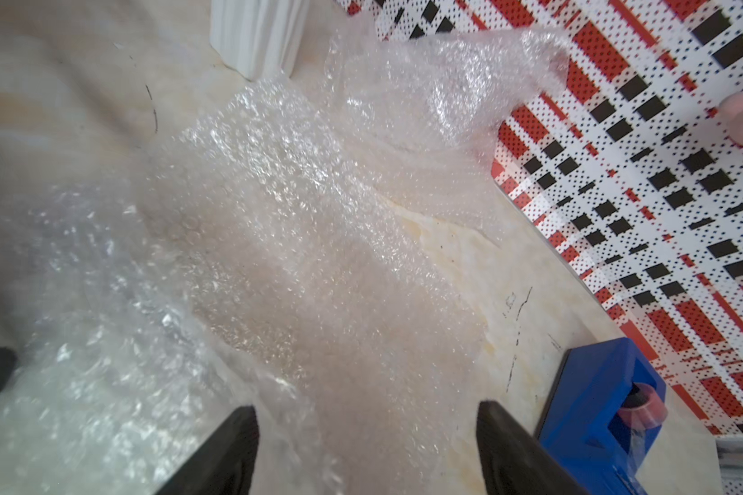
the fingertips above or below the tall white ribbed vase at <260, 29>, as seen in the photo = Below
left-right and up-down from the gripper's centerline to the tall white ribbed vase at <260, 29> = Left by 3.7 inches, up by 5.4 inches
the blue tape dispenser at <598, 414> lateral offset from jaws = Right by 7.9 inches
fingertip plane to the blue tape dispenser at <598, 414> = 4.6 inches
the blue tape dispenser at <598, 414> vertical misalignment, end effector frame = Down by 5.5 inches
